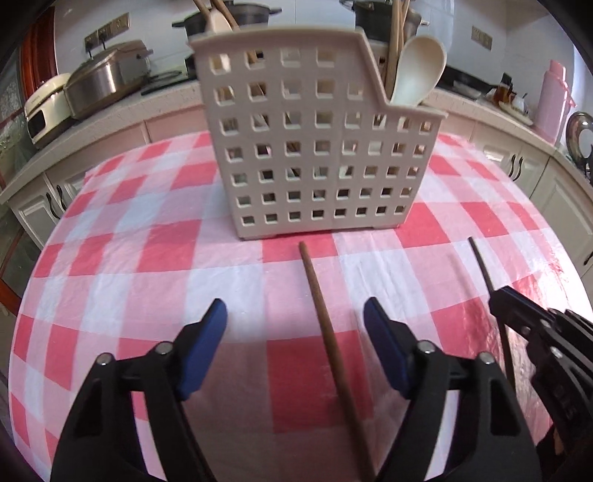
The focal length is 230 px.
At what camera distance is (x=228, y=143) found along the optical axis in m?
0.12

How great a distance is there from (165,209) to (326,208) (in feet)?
0.55

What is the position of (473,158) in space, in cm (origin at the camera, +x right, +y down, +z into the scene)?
(33.7, -16.3, 31.4)

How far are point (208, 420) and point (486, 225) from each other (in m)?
0.31

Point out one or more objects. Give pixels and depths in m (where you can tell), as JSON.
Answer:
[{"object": "brown chopstick", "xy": [326, 333], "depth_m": 0.130}, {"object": "darker chopstick", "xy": [481, 263], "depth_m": 0.151}, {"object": "pink flask", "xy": [552, 99]}, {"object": "white perforated utensil basket", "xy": [315, 148], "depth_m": 0.124}, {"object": "pale spoon", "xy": [418, 70], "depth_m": 0.114}]

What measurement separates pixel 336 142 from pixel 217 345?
0.13 meters

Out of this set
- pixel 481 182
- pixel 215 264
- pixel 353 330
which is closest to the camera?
pixel 353 330

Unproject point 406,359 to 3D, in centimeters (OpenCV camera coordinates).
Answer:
(4.0, 4.1, 6.8)

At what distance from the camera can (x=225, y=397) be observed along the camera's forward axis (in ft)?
0.34

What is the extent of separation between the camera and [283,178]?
13.9cm

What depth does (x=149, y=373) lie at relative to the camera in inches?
2.19

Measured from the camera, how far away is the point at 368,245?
0.577ft

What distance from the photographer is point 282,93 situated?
0.10 metres

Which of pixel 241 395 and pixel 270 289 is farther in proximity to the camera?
pixel 270 289

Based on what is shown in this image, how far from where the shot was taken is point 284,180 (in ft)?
0.46

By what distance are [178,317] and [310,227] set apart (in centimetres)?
11.8

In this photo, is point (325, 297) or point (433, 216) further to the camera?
point (433, 216)

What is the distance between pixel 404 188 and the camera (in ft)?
0.52
